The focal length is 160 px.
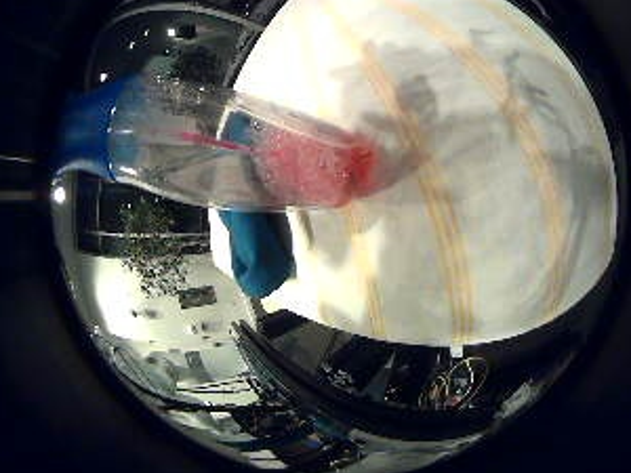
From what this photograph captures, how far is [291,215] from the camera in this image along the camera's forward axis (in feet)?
0.642

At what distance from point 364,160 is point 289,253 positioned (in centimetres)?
16.2

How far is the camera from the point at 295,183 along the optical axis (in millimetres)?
59

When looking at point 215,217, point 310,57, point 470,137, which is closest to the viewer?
point 470,137

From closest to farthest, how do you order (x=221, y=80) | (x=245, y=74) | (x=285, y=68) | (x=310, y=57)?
(x=310, y=57) < (x=285, y=68) < (x=245, y=74) < (x=221, y=80)

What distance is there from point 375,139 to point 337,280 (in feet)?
0.427

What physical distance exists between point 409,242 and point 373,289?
0.166ft

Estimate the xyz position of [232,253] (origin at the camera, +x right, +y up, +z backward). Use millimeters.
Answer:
(-140, -34, -260)

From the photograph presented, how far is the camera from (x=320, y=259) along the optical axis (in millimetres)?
167

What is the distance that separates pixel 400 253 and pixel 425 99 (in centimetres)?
10.9

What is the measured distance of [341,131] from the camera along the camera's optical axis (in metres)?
0.080

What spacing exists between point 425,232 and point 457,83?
10.4 cm

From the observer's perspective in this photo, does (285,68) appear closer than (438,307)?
No

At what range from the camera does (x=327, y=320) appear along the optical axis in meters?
0.181

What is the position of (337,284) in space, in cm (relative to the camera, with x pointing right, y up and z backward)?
(2.0, -4.8, -15.5)

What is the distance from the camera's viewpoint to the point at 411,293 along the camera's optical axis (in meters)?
0.100

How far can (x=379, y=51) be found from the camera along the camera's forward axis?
0.212ft

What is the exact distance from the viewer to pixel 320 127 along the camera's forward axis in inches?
2.51

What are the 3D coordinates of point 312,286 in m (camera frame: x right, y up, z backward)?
(-0.005, -0.059, -0.188)

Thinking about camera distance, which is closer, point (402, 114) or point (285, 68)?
point (402, 114)

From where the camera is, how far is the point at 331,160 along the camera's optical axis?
0.200 feet

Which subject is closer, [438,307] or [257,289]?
[438,307]

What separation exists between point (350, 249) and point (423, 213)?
68 millimetres
